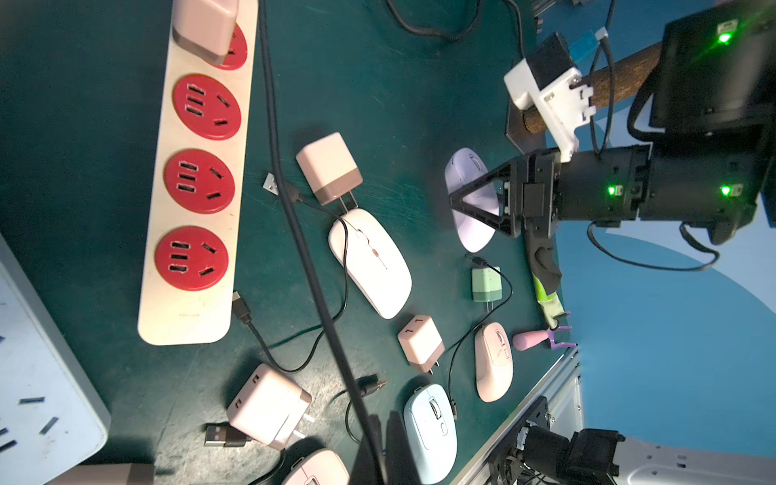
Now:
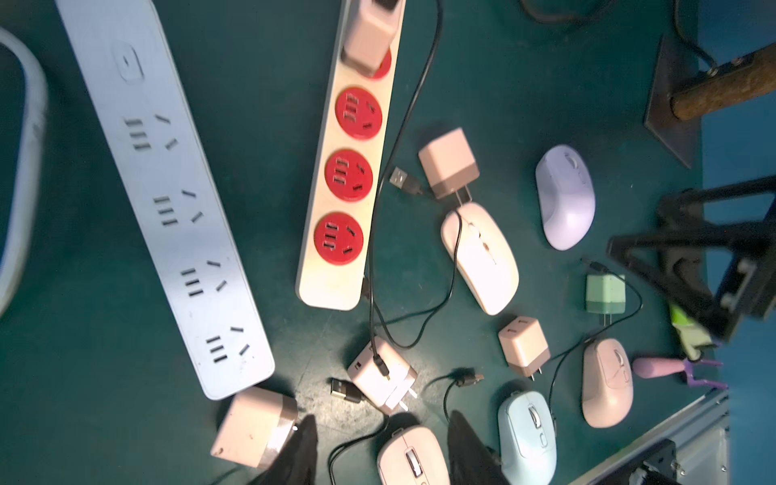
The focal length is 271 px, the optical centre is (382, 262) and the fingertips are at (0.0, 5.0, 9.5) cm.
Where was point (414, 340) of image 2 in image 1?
[304, 360]
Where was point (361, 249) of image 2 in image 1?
[226, 268]
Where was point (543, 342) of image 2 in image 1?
[437, 337]
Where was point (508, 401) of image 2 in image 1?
[411, 398]
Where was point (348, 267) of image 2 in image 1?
[211, 291]
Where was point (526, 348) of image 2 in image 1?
[422, 346]
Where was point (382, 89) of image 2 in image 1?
[237, 82]
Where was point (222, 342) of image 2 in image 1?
[5, 425]
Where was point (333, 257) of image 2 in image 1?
[187, 282]
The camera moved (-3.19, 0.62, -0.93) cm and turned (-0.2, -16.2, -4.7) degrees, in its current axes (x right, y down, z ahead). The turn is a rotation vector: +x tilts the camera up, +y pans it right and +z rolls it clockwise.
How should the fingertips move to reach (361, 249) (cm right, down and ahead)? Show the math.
Match in image 1: (226, 268)
Lens distortion: small
Without the rotation = (226, 268) rotated by (0.2, 16.2, 4.7) degrees = (316, 258)
Disparity in x = 316 - 361 = -45 px
Pixels from centre = 316 - 382 = -66 px
Depth = (focal length × move right - pixels from centre × move ahead) / disparity = (271 × (-3.19) - (-66) × (-0.93)) / (-45) = (-864.49 - 61.38) / (-45) = -925.87 / (-45) = 20.6 cm
Right of the camera = (x - centre x) × depth / focal length = (361 - 382) × 20.6 / 271 = -1.6 cm
Down from the camera = (y - centre y) × depth / focal length = (249 - 262) × 20.6 / 271 = -1.0 cm
From the fingertips = (right, down, depth) - fingertips = (-1.6, -1.0, 20.6) - (0.0, 5.0, 9.5) = (-1.6, -6.0, 11.1) cm
Would closing now pinch that exact spot? no
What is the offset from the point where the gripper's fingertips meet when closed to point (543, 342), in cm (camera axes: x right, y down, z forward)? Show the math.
Match in image 1: (437, 337)
Lens distortion: small
Without the rotation = (437, 337) rotated by (0.2, 16.2, 4.7) degrees = (517, 352)
Disparity in x = 517 - 543 = -26 px
Pixels from centre = 517 - 382 = 135 px
Depth = (focal length × move right - pixels from centre × move ahead) / disparity = (271 × (-3.19) - 135 × (-0.93)) / (-26) = (-864.49 - (-125.55)) / (-26) = -738.94 / (-26) = 28.4 cm
Right of the camera ≈ 16.8 cm
Down from the camera ≈ 7.8 cm
From the fingertips = (right, down, depth) - fingertips = (16.8, 7.8, 28.4) - (0.0, 5.0, 9.5) = (16.8, 2.8, 18.9) cm
Would closing now pinch that exact spot? no
